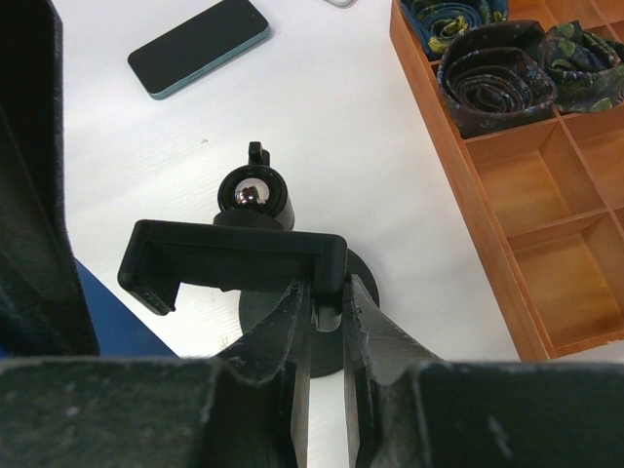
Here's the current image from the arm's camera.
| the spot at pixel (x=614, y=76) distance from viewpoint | 311 millimeters. |
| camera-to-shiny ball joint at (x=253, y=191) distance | 165 millimeters. |
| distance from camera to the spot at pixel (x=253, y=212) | 151 millimeters. |
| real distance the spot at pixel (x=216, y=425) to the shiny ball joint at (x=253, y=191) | 131 millimeters. |
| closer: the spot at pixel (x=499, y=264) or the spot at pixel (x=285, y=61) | The spot at pixel (x=499, y=264). |
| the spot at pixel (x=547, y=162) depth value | 362 millimeters. |
